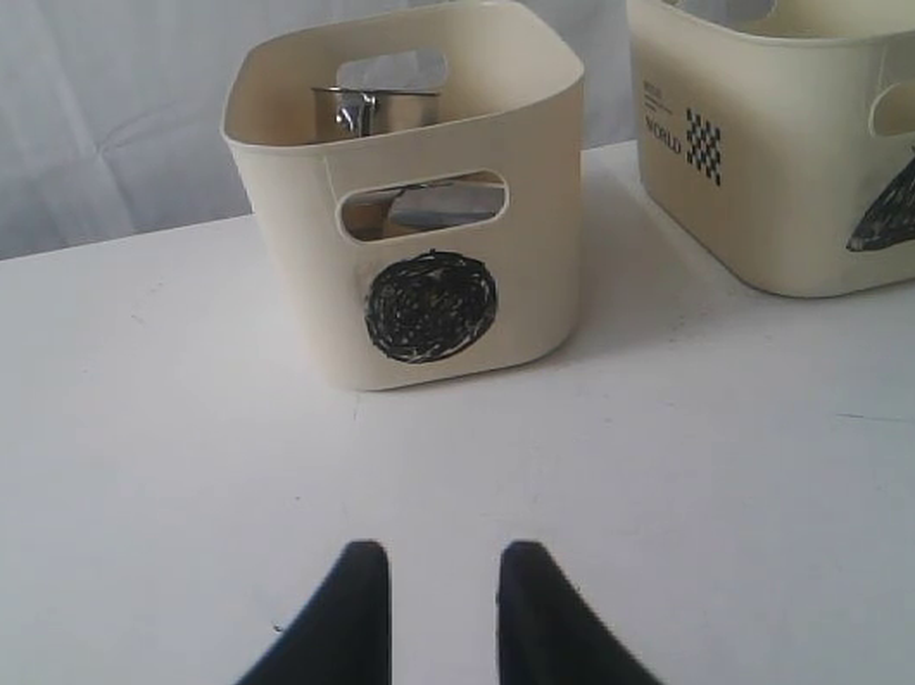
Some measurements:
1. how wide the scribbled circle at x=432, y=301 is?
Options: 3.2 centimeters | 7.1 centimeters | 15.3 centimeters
7.1 centimeters
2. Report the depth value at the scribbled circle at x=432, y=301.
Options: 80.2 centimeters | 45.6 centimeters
45.6 centimeters
